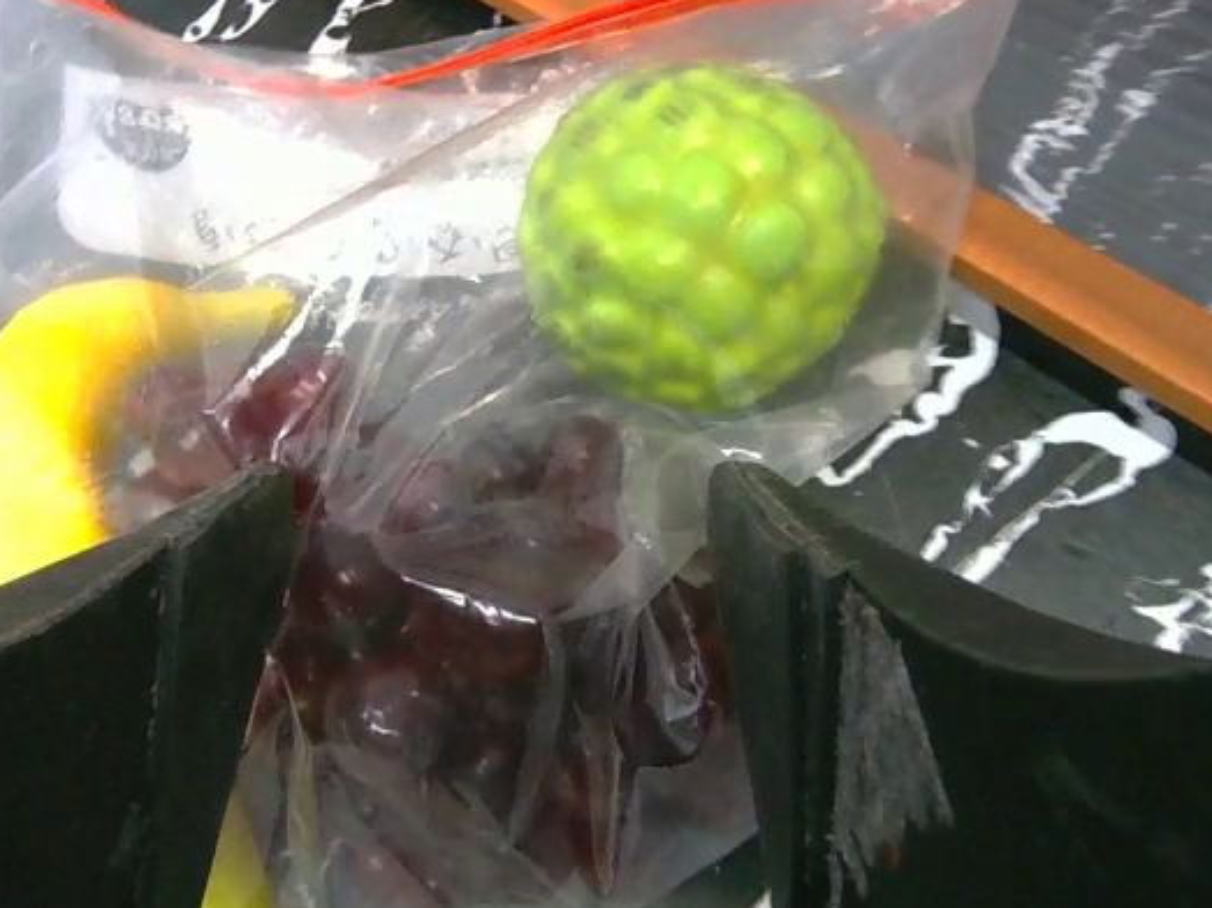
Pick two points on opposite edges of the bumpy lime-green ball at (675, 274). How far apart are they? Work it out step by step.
True size ≈ 6.9 cm
Edge pixels: (618, 390), (773, 79)
Apparent size = √((773 − 618)² + (390 − 79)²) = 347 px
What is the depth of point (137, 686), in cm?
8.9
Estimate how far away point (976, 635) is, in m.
0.072
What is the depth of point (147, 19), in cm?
34.8
